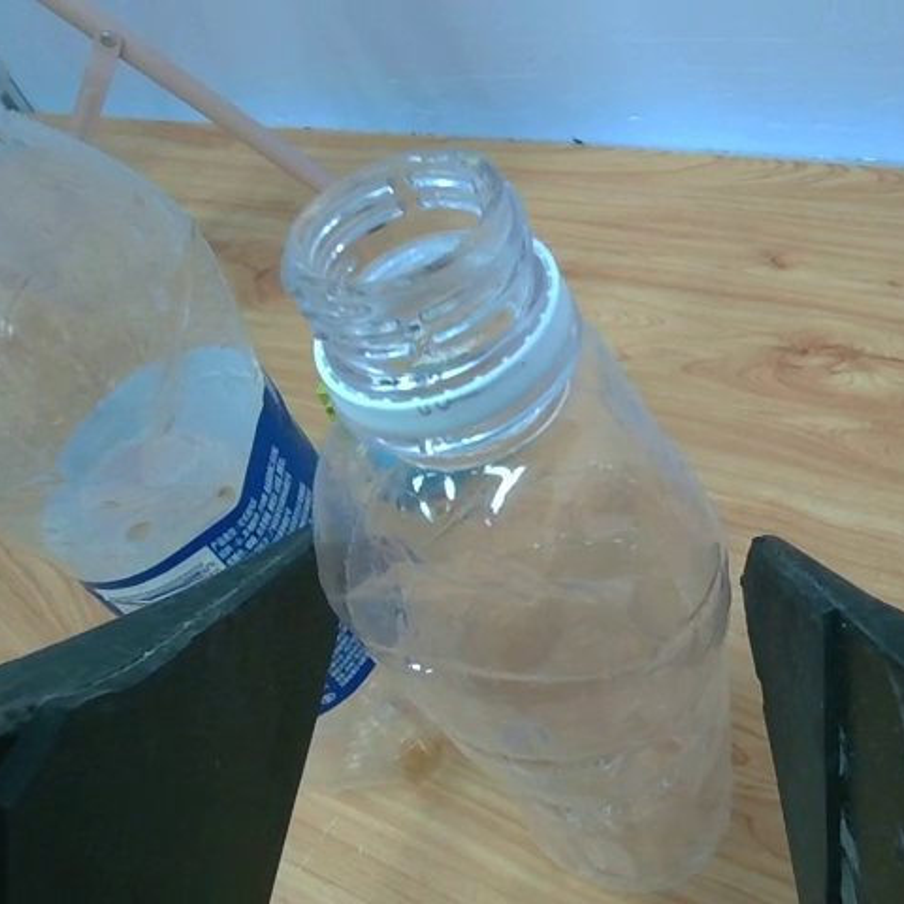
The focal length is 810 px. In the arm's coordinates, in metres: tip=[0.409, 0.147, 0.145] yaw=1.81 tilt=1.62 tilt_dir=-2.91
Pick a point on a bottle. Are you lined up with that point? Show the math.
Bottle: at (74, 400)
Spot straight below the gripper: (541, 545)
Error right in the image ≈ -0.066 m
Error up in the image ≈ 0.004 m
Image right, in the arm's axes = (cos(yaw), sin(yaw)) = (cos(1.81), sin(1.81)) = (-0.237, 0.972)
Image up, in the arm's axes = (-sin(yaw), cos(yaw)) = (-0.972, -0.237)
Move = error right × image right + error up × image up = -0.066 × (-0.237, 0.972) + 0.004 × (-0.972, -0.237) = (0.012, -0.065) m
New position = tip + move = (0.409, 0.147) + (0.012, -0.065) = (0.421, 0.082) m
Length of the move = √(0.012² + (-0.065)²) = 0.066 m
Lined up (within 0.02 m)? 0.066 ≥ 0.02, so no
